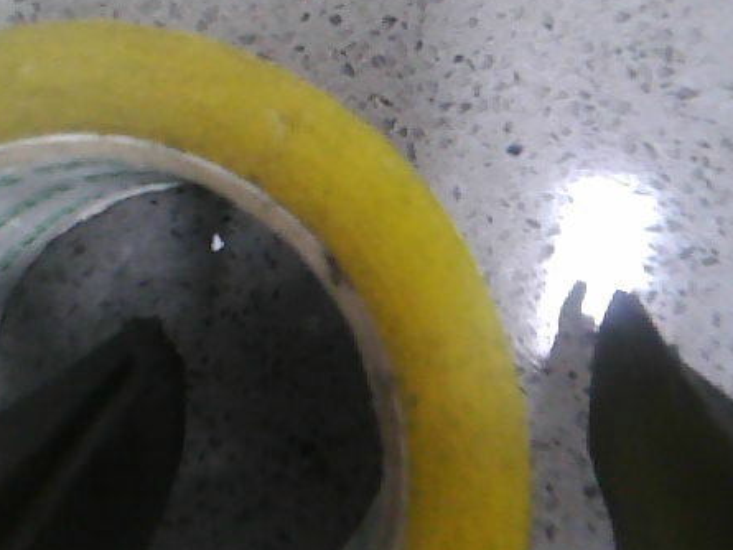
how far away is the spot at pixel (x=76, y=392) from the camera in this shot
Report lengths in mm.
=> 94
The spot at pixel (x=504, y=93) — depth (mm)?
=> 145
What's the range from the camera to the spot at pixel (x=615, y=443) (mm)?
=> 114
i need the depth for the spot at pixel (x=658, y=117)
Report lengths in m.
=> 0.142
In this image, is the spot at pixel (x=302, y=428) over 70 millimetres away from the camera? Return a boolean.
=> true
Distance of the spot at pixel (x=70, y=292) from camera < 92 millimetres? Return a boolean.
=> false
